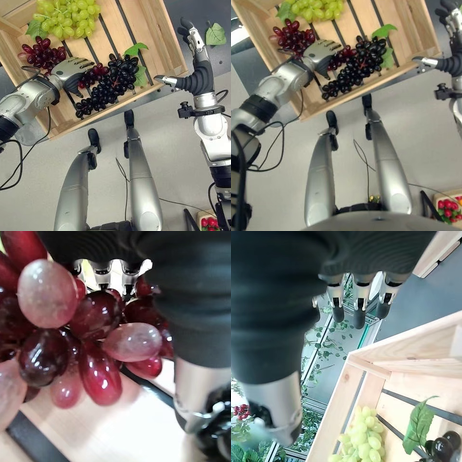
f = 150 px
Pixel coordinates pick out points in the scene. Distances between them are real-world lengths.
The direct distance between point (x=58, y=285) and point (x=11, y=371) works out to 5.7 centimetres.
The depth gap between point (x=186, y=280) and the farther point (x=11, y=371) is 4.2 centimetres.
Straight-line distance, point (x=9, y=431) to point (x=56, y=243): 14.8 centimetres.
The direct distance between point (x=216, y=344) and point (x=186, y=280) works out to 2.6 centimetres.
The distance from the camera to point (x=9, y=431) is 12.9 centimetres.
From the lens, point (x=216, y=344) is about 5.6 centimetres away.
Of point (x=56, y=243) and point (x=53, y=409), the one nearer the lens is point (x=56, y=243).
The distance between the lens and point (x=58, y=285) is 7.9 centimetres.
